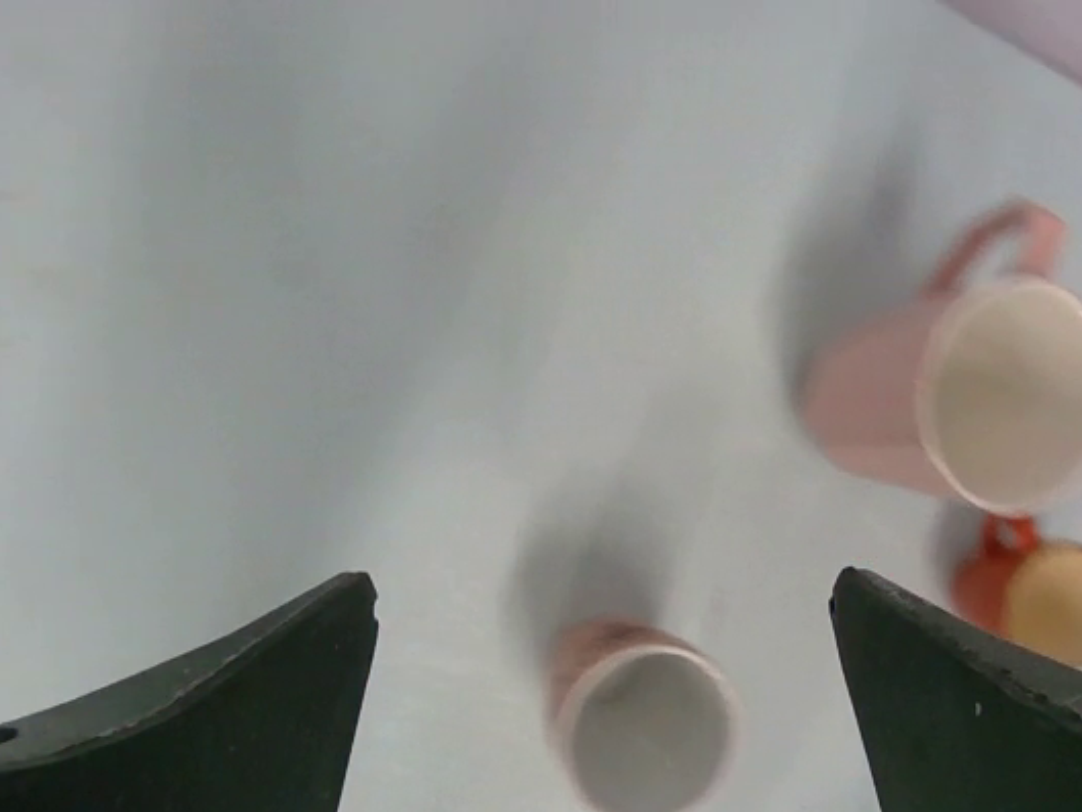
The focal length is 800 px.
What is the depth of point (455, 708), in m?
0.353
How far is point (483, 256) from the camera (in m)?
0.337
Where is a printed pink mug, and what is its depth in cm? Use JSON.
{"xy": [643, 706], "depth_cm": 34.8}
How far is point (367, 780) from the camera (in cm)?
34.7
